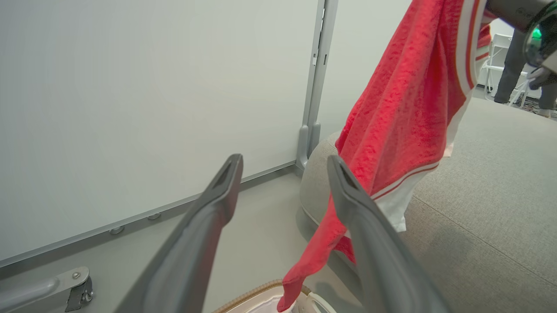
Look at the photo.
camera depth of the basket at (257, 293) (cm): 38.8
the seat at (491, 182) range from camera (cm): 38.4
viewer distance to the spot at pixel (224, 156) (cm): 69.4
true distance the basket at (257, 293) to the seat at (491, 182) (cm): 48.7
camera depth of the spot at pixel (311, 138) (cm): 90.7
